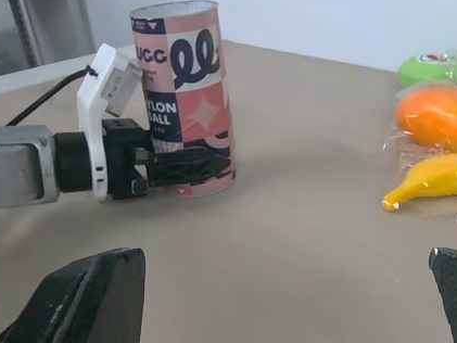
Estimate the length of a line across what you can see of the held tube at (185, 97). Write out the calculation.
Physical size ≈ 6.7 cm
Edges: (145, 102), (226, 92)
Size in the image = √((226 − 145)² + (102 − 92)²) = 82 px
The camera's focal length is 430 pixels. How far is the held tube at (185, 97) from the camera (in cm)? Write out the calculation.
Distance = focal length × physical size / size in the image = 430 × 6.7 / 82 = 35.1 cm
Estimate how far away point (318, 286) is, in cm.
26.8
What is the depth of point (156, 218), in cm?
34.3
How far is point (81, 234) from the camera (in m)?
0.328
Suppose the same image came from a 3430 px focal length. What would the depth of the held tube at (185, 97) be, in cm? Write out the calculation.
Distance = focal length × physical size / size in the image = 3430 × 6.7 / 82 = 280.3 cm
